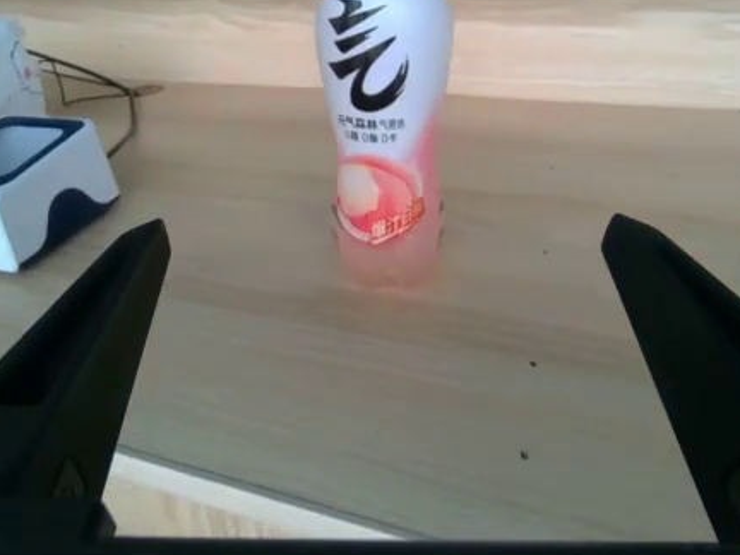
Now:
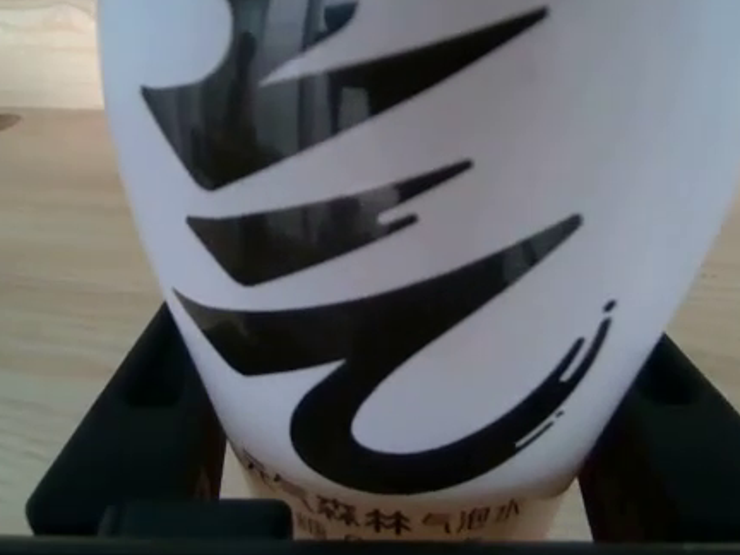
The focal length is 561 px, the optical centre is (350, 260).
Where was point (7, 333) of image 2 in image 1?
[193, 183]
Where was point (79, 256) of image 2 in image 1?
[225, 154]
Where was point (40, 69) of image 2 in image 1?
[180, 54]
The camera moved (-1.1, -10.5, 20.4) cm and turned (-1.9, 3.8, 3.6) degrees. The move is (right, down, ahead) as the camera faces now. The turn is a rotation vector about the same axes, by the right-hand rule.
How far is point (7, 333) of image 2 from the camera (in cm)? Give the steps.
Match in image 1: (193, 183)
Lens distortion: small
Corrected for the turn = (193, 183) rotated by (1.9, -3.8, -3.6) degrees = (146, 174)
Parallax in y = 174 - 333 = -159 px
Pixels from centre = 174 - 260 = -86 px
Depth = (focal length · move down - pixels from centre · move ahead) / parallax = (561 · (-10.5) - (-86) · 20.4) / (-159) = (-5890.5 - (-1754.4)) / (-159) = -4136.1 / (-159) = 26.0 cm
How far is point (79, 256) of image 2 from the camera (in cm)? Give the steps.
Match in image 1: (225, 154)
Lens distortion: small
Corrected for the turn = (225, 154) rotated by (1.9, -3.8, -3.6) degrees = (177, 142)
Parallax in y = 142 - 256 = -114 px
Pixels from centre = 142 - 260 = -118 px
Depth = (focal length · move down - pixels from centre · move ahead) / parallax = (561 · (-10.5) - (-118) · 20.4) / (-114) = (-5890.5 - (-2407.2)) / (-114) = -3483.3 / (-114) = 30.6 cm
